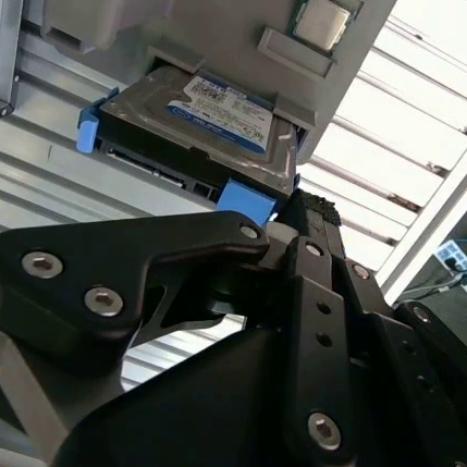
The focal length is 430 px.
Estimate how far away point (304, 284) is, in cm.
9.8
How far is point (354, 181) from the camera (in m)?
0.384
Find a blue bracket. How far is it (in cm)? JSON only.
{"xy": [88, 124], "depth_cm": 19.5}
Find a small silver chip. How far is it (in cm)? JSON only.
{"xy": [322, 19], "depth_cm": 29.8}
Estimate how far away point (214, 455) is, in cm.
6.0
